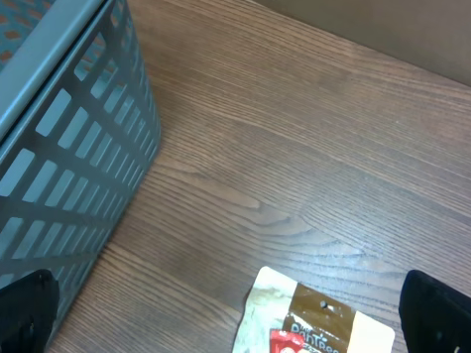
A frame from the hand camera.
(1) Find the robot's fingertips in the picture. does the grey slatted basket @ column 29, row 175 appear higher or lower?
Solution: The grey slatted basket @ column 29, row 175 is higher in the picture.
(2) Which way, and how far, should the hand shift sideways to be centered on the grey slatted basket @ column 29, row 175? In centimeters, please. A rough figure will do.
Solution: I'd say 11 cm left.
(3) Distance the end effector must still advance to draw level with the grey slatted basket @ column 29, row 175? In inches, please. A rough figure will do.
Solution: Around 3 in forward.
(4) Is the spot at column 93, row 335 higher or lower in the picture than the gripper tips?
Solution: In the picture, the spot at column 93, row 335 appears lower than the gripper tips.
